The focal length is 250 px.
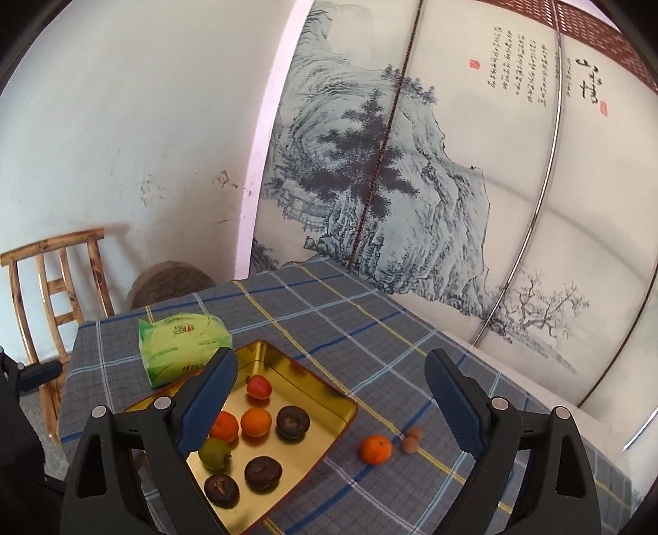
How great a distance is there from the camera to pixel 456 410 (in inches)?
2.97

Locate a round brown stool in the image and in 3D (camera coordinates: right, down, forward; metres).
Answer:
[168, 284], at (-0.619, 0.021, 0.832)

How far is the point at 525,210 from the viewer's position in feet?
1.727

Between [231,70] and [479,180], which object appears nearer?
[479,180]

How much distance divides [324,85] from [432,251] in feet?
2.280

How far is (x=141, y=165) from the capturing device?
63.1 cm

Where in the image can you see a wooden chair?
(65, 318)

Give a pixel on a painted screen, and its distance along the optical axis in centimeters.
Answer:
(411, 185), 68.6 centimeters

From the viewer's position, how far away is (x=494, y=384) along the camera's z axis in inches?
17.51

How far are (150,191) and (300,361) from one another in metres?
0.810

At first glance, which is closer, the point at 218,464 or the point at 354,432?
the point at 218,464

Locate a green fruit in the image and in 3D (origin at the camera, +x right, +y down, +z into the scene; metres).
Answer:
(213, 452), at (-0.120, 0.179, 0.195)

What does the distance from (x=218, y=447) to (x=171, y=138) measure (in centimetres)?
93.7

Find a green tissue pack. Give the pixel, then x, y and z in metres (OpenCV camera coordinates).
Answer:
(183,348), at (-0.193, 0.091, 0.284)

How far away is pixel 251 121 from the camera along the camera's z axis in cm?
88.1

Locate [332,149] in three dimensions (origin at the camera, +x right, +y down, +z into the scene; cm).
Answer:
(0.7, -44.0, 78.3)

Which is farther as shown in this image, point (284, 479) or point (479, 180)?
point (479, 180)

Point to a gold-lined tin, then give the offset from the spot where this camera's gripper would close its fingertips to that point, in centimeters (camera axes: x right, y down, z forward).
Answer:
[329, 411], offset (-0.2, 15.1, 19.4)

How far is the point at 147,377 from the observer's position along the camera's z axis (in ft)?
0.889

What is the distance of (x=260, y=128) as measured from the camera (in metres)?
0.912

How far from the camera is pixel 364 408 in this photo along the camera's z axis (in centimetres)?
34.4

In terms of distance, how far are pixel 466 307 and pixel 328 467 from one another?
0.624 meters

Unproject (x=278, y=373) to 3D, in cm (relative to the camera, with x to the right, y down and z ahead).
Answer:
(-7.8, 14.4, 36.2)
